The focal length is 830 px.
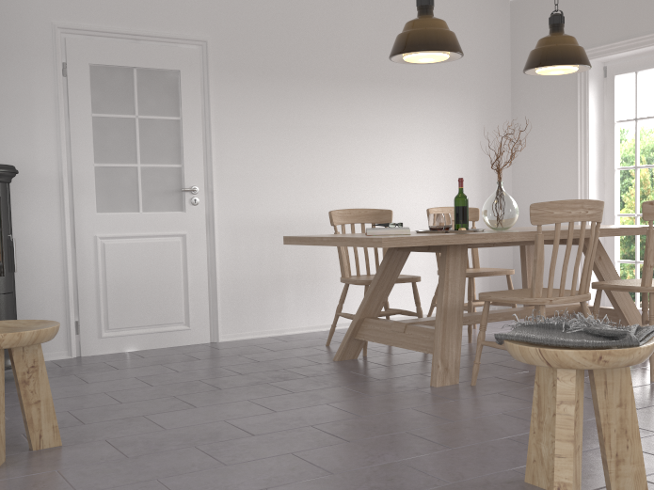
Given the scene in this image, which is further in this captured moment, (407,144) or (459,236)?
(407,144)

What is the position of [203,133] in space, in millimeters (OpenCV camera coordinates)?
(-841, -763, 5760)

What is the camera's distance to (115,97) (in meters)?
5.45

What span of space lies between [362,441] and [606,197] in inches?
163

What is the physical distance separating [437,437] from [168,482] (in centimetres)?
104

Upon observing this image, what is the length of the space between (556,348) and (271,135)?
12.9 ft

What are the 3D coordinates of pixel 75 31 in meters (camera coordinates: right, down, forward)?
(-1.57, -1.33, 5.30)

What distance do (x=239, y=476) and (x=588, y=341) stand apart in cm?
122

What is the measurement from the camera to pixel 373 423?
3.40 metres

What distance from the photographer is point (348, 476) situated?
2711 mm

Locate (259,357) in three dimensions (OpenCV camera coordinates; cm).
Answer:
(-41, 69, 510)

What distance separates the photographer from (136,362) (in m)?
5.06

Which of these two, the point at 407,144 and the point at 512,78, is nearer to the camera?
the point at 407,144

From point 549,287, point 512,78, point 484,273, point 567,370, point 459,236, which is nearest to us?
point 567,370

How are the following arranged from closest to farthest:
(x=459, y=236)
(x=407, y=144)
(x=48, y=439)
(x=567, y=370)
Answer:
(x=567, y=370)
(x=48, y=439)
(x=459, y=236)
(x=407, y=144)

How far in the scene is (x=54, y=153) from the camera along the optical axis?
17.2 ft

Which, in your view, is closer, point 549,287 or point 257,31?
point 549,287

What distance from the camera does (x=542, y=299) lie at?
12.3 ft

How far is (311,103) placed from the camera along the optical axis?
20.2ft

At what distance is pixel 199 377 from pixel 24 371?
4.83 ft

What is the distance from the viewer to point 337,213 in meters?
5.47

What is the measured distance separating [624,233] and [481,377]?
1262 mm

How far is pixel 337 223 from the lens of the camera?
5.45 meters
